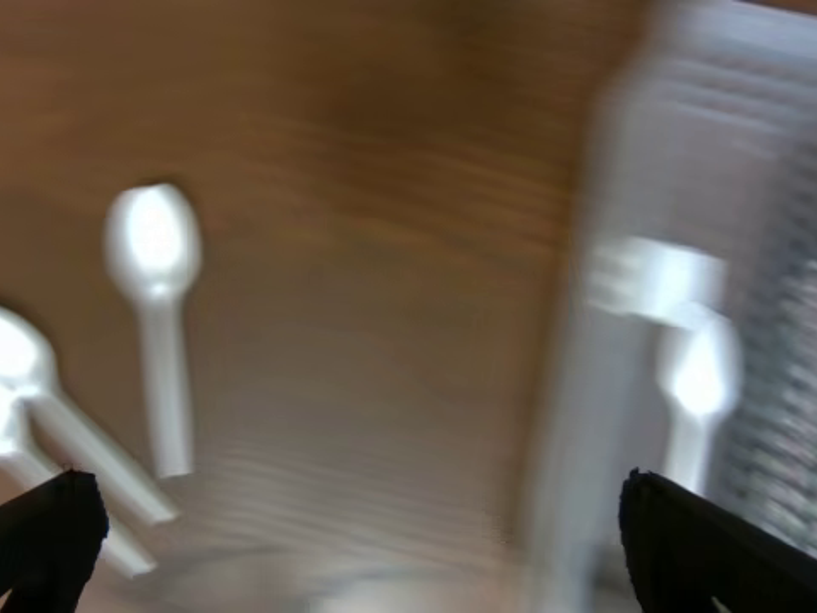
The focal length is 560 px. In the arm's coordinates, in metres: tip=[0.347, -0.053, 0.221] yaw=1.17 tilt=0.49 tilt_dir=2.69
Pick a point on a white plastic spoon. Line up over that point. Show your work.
White plastic spoon: at (700, 351)
Where the gripper would land: (341, 377)
Error right in the image ≈ 0.215 m
Error up in the image ≈ 0.017 m
Image right, in the arm's axes = (cos(yaw), sin(yaw)) = (cos(1.17), sin(1.17)) = (0.390, 0.921)
Image up, in the arm's axes = (-sin(yaw), cos(yaw)) = (-0.921, 0.390)
Move = error right × image right + error up × image up = 0.215 × (0.390, 0.921) + 0.017 × (-0.921, 0.390) = (0.068, 0.205) m
Target = tip + move = (0.347, -0.053) + (0.068, 0.205) = (0.415, 0.152) m
Length of the move = √(0.068² + 0.205²) = 0.216 m
Lined up before moving (within 0.02 m)? 0.216 ≥ 0.02, so no
